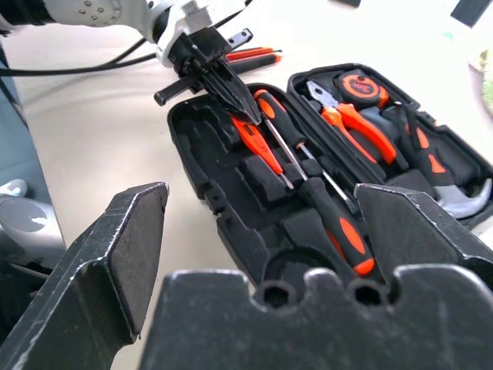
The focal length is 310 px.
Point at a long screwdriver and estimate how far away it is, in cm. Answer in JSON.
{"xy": [344, 235], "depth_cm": 24.8}
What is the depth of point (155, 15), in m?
0.288
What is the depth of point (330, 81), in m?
0.377
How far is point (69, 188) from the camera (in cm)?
26.5
